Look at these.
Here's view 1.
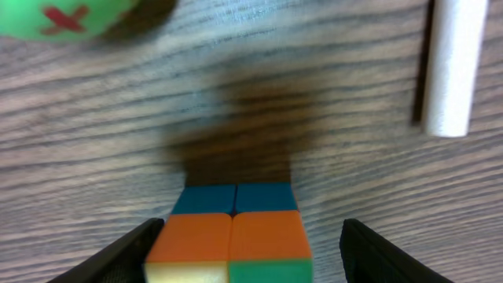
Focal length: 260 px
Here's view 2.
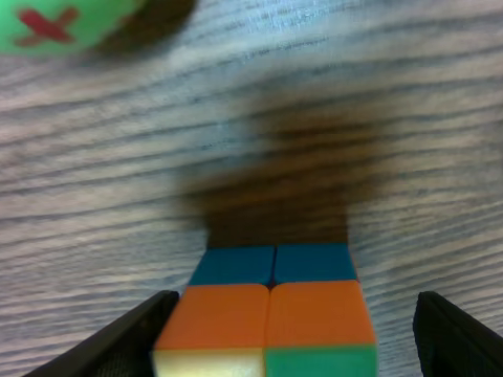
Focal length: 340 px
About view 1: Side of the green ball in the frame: left.
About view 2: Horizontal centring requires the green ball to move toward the right.
